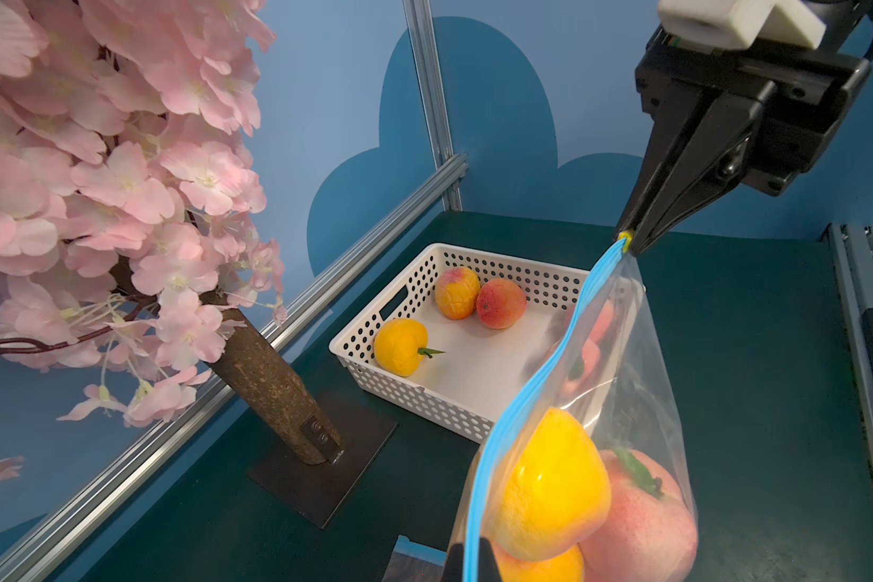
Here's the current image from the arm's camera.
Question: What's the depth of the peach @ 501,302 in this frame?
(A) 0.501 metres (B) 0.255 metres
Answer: A

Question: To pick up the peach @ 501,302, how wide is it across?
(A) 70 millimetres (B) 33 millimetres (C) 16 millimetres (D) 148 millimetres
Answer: A

